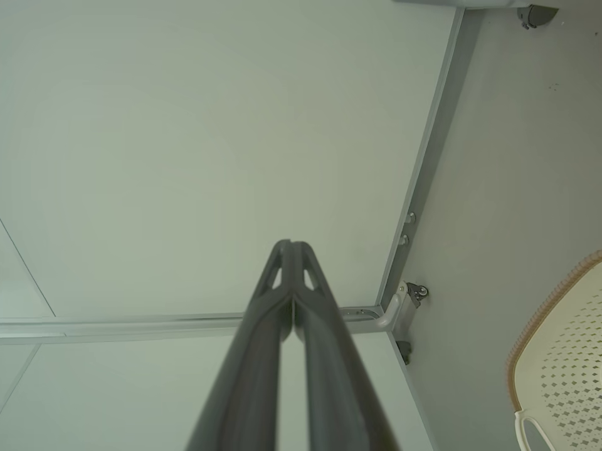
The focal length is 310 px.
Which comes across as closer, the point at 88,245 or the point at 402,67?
the point at 402,67

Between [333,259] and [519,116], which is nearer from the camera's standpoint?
[519,116]

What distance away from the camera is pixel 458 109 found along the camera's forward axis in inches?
31.22

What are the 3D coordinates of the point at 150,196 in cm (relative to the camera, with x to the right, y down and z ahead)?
(-41.2, -8.0, 81.5)

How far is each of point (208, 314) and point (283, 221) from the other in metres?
0.465

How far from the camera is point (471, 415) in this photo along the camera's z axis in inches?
30.71

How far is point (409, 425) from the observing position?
0.810 m

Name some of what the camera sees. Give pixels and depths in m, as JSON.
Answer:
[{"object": "basket", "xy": [590, 332], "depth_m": 0.419}]

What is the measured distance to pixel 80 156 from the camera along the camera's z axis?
729mm

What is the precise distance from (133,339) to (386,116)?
100.6 centimetres

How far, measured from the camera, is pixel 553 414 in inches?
16.83

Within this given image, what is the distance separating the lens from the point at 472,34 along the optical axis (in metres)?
0.713

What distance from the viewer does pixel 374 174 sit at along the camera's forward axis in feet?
2.855

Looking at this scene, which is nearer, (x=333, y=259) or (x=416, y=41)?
(x=416, y=41)

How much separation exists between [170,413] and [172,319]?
33.9 cm

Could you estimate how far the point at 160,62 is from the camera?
65.0 centimetres

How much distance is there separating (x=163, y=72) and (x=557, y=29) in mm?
756

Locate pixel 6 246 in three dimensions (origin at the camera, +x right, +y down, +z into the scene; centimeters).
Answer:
(-86.2, 6.2, 82.6)
